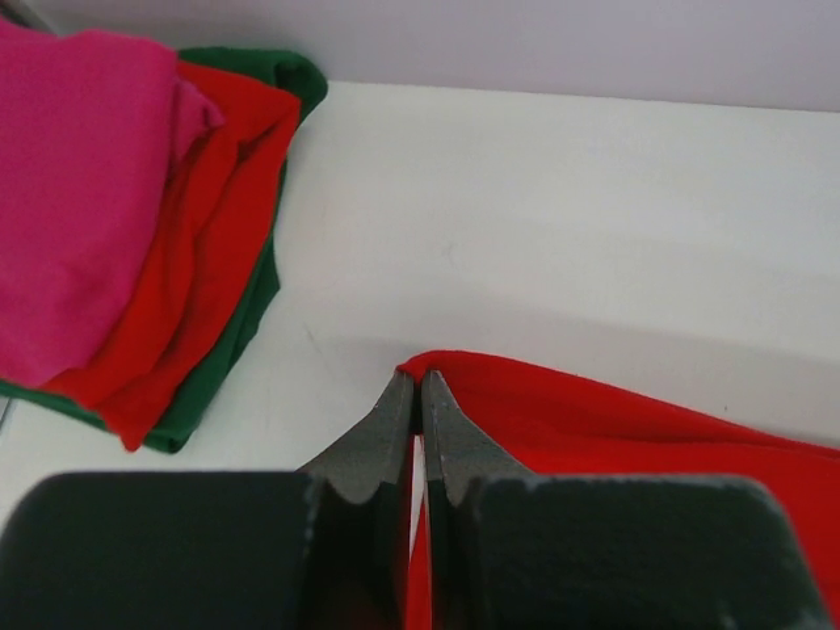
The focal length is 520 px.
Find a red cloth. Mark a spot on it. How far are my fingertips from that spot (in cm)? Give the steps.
Where the fingertips would meet: at (417, 382), depth ≈ 14.9 cm
Red cloth: at (219, 197), depth ≈ 26.0 cm
Ahead = object depth - fingertip depth = 26.0 - 14.9 = 11.1 cm
Right of the fingertips ≈ -10.1 cm
Down from the fingertips ≈ -8.1 cm
Distance = √(ahead² + right² + down²) = √(11.1² + (-10.1)² + (-8.1)²) = 17.1 cm
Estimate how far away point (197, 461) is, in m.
0.278
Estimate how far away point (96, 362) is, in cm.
23.2
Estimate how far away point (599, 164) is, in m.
0.302
